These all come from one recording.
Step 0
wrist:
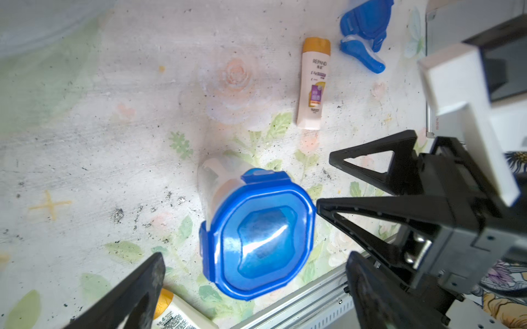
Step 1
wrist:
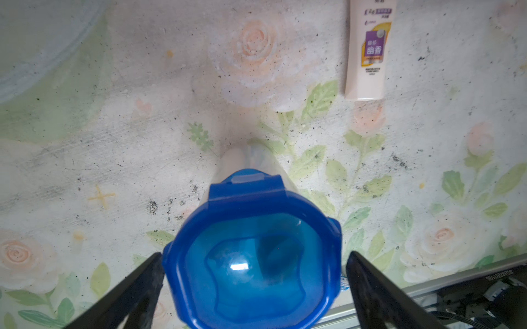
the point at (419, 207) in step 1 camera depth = 261mm.
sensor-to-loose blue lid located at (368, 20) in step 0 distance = 302mm.
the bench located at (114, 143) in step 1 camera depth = 207mm.
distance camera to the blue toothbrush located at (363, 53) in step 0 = 305mm.
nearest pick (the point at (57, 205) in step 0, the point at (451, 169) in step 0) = The point at (451, 169) in step 0.
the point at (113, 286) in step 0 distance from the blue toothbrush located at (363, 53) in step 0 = 477mm.
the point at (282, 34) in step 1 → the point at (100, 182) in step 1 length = 258mm.
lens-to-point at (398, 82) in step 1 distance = 213mm.
